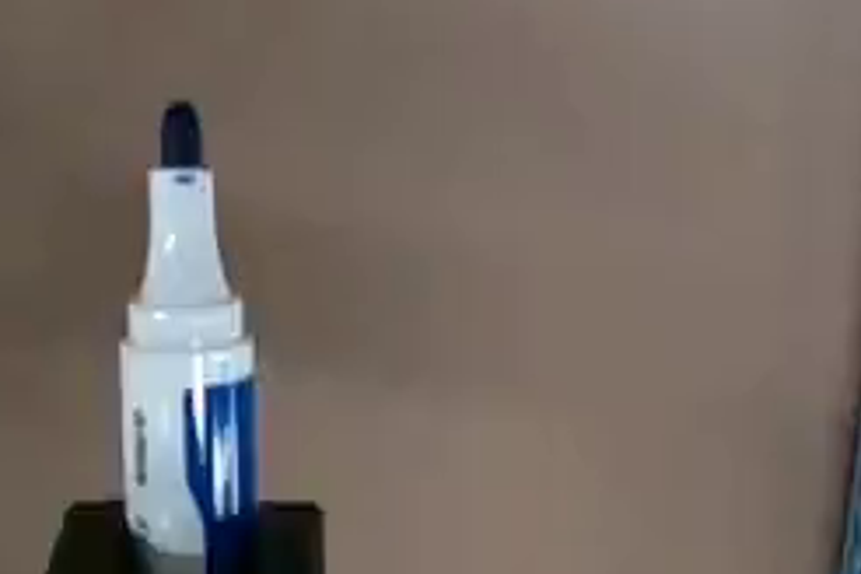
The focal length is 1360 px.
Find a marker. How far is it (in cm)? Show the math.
Location: (190, 358)
Edge pixels: (127, 511), (253, 511)
Size in the image = 253 - 127 = 126 px
Actual size ~ 1.3 cm
Depth = focal length * actual size / size in the image = 1360 * 1.3 / 126 = 14.0 cm
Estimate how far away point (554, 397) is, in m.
0.248
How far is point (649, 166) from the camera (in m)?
0.238
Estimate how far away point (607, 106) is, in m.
0.236
